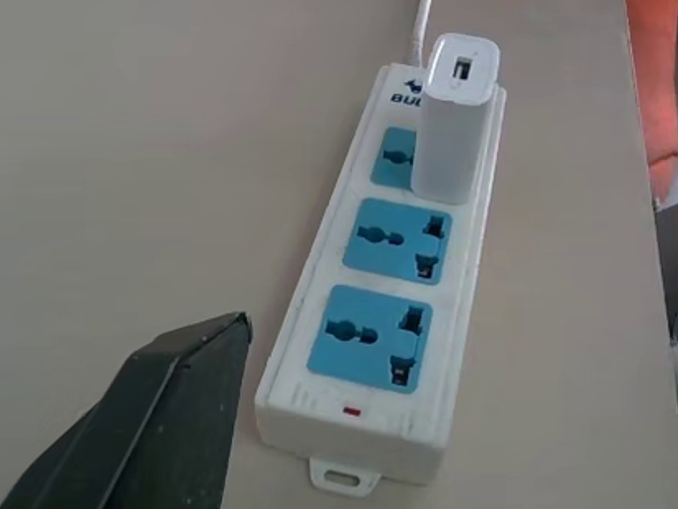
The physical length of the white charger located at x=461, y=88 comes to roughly 2.2 in.
